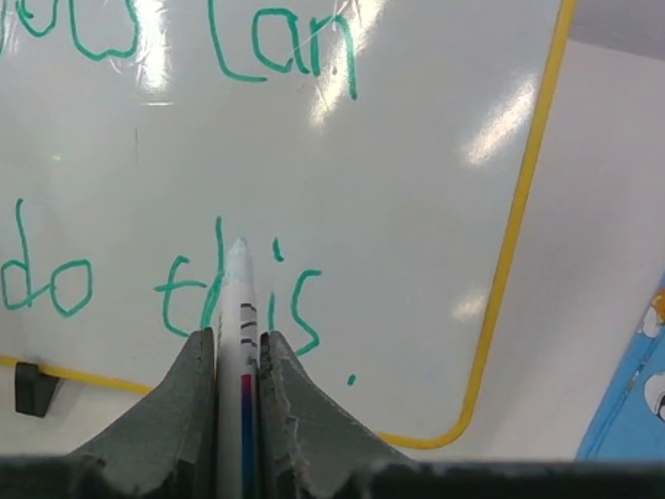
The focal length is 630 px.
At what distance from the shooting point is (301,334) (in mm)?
333

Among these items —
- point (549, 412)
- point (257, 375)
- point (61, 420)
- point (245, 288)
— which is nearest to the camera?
point (257, 375)

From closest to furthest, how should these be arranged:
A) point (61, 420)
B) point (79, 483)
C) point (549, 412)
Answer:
point (79, 483) → point (61, 420) → point (549, 412)

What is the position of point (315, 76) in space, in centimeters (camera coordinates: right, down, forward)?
(-0.9, -8.1, 29.9)

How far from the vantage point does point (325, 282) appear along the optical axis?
0.325 metres

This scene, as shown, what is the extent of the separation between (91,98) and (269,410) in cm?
25.9

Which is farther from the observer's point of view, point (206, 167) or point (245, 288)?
point (206, 167)

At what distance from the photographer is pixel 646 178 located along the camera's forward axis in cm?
52.4

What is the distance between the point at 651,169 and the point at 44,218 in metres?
0.453

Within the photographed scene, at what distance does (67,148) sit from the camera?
31.5cm

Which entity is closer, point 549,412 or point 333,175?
point 333,175

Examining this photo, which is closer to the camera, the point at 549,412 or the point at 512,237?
the point at 512,237

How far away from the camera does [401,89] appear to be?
29.8 cm

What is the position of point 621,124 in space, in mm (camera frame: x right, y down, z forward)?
(236, -103, 561)

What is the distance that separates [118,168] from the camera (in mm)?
316

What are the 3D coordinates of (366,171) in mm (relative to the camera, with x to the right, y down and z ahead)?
(15, -37, 309)

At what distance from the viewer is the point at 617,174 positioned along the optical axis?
52.5 cm

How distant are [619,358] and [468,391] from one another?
13.9cm

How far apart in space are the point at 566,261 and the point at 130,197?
30.7 cm

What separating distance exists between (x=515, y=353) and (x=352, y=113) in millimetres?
204

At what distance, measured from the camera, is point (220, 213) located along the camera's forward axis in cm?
31.9

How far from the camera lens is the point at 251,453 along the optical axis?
108mm

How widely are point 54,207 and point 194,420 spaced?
274mm
